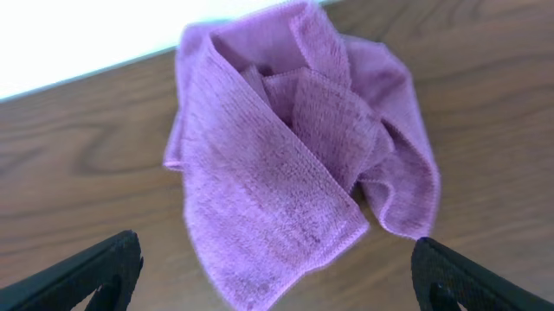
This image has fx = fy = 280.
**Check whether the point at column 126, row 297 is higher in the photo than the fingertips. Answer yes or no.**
No.

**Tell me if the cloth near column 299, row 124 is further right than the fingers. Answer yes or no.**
Yes.

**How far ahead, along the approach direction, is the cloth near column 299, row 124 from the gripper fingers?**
Approx. 12.2 cm.

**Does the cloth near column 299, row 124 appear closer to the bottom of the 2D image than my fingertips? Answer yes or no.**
No.

